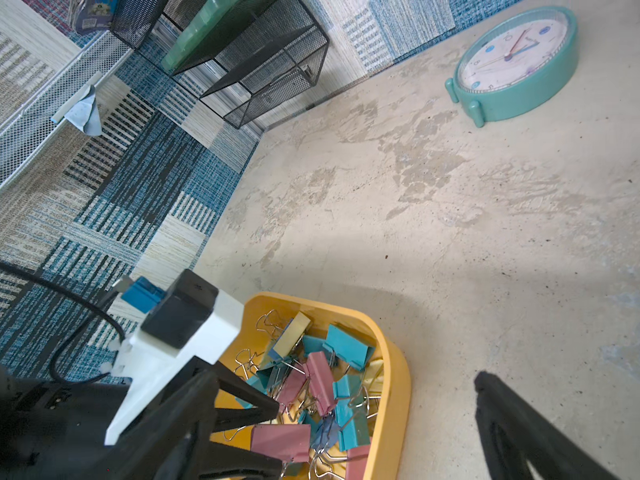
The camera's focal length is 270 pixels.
**Question:** Looking down the gripper's axis, how far ahead of the tips is the teal clip located at (343, 344)? In centimeters, please. Spell it out.
**Answer:** fifteen centimetres

**Question:** Give the end-effector-frame move to the round teal clock located at (516, 67), all three parts. In centimeters, please. Spell it out.
**Answer:** nineteen centimetres right, then eleven centimetres up, then twenty-nine centimetres forward

